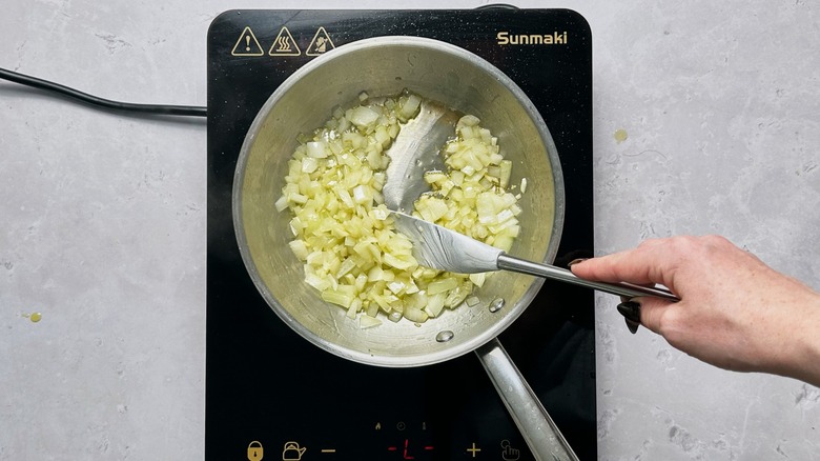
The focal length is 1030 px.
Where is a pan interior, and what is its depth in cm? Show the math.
Location: (394, 78)
Edge pixels: (300, 334), (479, 59)
Apparent span = √((479 - 300)² + (334 - 59)²) = 328 px
Actual span ≈ 22.7 cm
Distance from the camera = focal length × actual span / apparent span = 1030 × 22.7 / 328 = 71.3 cm
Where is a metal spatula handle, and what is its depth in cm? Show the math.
Location: (579, 282)
Edge pixels: (497, 261), (678, 299)
Apparent span = √((678 - 497)² + (299 - 261)²) = 185 px
Actual span ≈ 11.3 cm
Distance from the camera = focal length × actual span / apparent span = 1030 × 11.3 / 185 = 62.9 cm
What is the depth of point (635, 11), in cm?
78.6
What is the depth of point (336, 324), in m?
0.724
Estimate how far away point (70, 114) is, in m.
0.785
